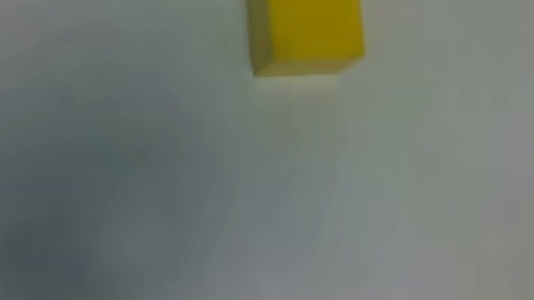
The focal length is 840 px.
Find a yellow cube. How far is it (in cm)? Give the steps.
Location: (306, 31)
Edge pixels: (250, 22), (360, 16)
Size in the image = √((360 − 250)² + (22 − 16)²) = 110 px
True size ≈ 4.9 cm
Depth = focal length × true size / size in the image = 840 × 4.9 / 110 = 37.4 cm
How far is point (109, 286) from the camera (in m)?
0.348
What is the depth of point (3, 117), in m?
0.347
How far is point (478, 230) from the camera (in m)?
0.394
